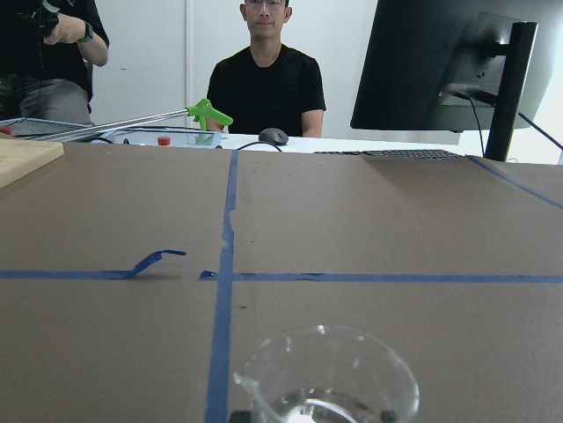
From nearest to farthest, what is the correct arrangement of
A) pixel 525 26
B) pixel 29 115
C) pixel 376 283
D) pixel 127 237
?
pixel 376 283
pixel 127 237
pixel 525 26
pixel 29 115

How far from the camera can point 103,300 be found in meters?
0.25

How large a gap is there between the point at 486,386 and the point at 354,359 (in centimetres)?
6.8

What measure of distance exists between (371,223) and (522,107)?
2.149 ft

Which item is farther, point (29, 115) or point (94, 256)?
point (29, 115)

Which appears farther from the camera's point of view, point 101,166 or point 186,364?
point 101,166

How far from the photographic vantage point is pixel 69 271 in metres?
0.28

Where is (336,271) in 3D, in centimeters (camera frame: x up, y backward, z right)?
(-4.7, -30.9, 4.1)

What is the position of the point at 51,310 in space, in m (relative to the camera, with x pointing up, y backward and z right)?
(-0.059, -0.239, -0.136)

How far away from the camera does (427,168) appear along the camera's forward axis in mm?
633

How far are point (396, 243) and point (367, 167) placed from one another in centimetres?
26.7

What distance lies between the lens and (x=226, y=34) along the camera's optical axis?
2353 mm

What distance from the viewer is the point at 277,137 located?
4.012ft

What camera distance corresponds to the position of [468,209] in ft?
1.54

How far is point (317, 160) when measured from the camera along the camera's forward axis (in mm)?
629

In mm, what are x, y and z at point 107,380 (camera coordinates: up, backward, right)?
(-81, -193, -83)

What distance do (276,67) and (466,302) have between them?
4.893 feet

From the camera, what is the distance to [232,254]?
1.060 ft

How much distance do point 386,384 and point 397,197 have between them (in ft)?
1.05

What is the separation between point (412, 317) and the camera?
0.26m

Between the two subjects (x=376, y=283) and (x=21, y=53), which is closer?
(x=376, y=283)

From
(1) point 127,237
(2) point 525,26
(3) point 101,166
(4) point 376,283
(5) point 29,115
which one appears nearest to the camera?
(4) point 376,283

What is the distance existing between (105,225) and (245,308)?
0.17 metres
